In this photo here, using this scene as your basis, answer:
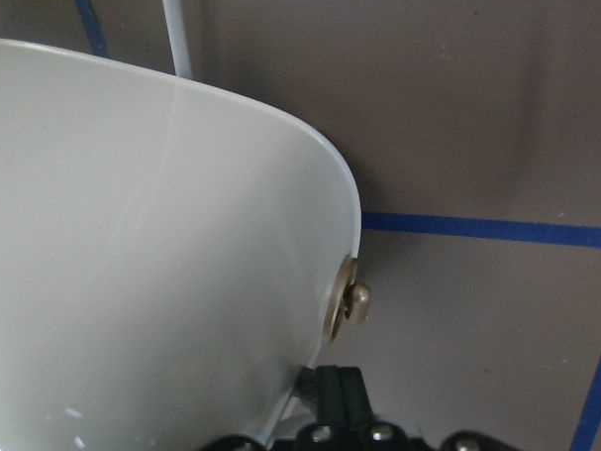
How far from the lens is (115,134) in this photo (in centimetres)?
16.3

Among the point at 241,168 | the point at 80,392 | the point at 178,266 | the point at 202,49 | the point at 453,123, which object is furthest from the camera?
the point at 202,49

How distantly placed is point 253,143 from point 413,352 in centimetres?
16.4

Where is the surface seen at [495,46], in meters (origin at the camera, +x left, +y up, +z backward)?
(-0.070, 0.064, -0.165)

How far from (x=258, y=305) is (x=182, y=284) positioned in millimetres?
25

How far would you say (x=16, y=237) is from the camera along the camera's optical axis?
12.4 cm

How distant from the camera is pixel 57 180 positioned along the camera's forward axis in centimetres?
14.2

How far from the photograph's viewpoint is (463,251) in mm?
217

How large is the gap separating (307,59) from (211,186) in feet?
0.258

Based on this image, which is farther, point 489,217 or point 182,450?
point 489,217

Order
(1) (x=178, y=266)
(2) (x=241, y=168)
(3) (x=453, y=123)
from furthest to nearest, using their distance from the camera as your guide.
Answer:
(3) (x=453, y=123), (2) (x=241, y=168), (1) (x=178, y=266)

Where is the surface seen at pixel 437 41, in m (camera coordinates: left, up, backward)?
(-0.051, 0.068, -0.171)

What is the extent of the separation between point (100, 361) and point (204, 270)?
35 mm

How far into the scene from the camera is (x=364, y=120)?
0.649ft

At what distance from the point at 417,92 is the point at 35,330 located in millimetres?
153

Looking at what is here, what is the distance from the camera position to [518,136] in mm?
179

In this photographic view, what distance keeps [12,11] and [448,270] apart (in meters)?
0.254

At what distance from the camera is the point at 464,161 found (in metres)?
0.192

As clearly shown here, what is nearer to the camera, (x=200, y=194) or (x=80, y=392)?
(x=80, y=392)

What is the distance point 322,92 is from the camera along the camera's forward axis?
198 millimetres

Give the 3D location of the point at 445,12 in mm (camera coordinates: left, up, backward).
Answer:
(-52, 76, -165)

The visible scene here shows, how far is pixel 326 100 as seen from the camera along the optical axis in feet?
0.653

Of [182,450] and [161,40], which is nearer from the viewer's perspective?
[182,450]
